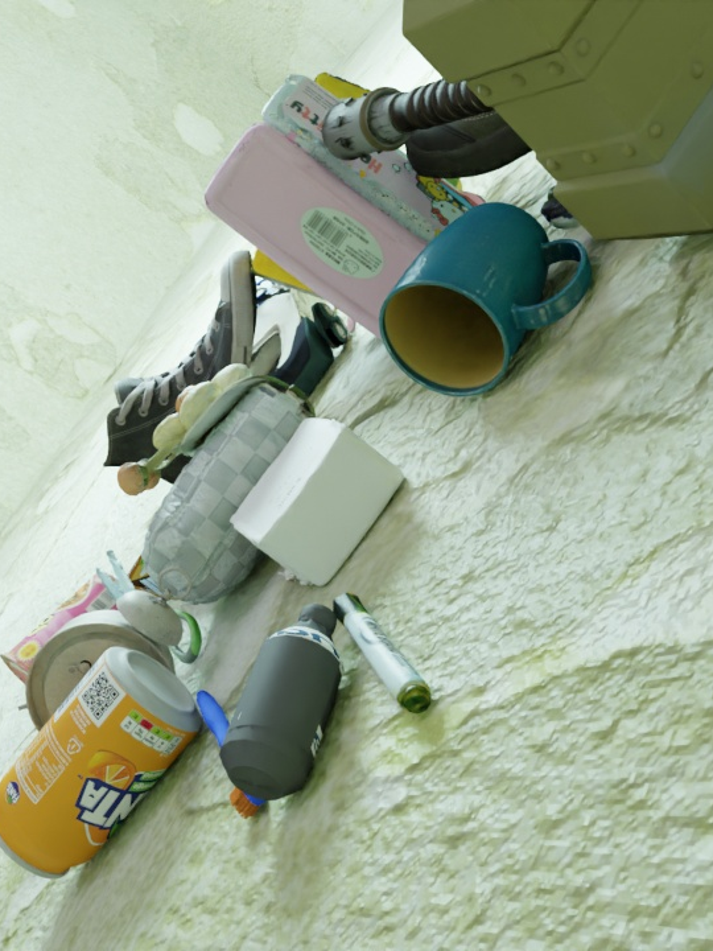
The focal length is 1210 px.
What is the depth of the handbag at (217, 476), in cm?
89.4
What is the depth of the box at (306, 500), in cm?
79.2
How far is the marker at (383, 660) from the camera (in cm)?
60.6
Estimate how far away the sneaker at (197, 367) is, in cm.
111.2
